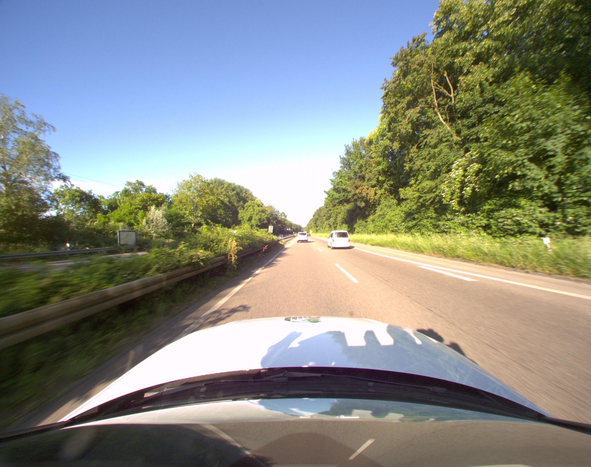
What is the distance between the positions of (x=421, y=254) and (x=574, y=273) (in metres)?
8.03

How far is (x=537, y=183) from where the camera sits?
10.6 meters

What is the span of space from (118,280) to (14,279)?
111 cm

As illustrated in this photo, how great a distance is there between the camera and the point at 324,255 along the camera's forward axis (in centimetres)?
1466

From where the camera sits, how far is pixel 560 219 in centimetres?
947

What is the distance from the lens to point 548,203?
10.7 m

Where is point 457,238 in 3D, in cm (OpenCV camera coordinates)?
(869, 34, 1222)

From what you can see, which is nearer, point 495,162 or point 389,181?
point 495,162

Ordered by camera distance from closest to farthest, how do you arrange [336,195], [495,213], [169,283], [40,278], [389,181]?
1. [40,278]
2. [169,283]
3. [495,213]
4. [389,181]
5. [336,195]

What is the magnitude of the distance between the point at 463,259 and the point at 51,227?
3240cm

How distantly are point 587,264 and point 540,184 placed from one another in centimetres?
590

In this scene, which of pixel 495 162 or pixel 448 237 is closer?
pixel 495 162

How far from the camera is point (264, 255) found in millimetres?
14897

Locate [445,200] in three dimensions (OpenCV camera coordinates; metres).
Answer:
(9.71, -2.12, 14.73)

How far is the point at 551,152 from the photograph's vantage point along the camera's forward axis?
9.27 m

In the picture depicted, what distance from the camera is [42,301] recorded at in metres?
2.73

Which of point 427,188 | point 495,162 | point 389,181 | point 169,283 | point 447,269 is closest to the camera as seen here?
point 169,283

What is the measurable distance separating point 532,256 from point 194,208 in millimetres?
44691

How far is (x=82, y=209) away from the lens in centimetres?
3974

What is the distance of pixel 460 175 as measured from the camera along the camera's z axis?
13.9 meters

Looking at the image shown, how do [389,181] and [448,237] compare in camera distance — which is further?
[389,181]

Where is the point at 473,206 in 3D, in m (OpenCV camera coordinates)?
(11.45, -1.68, 14.60)

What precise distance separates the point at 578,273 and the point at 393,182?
2620cm
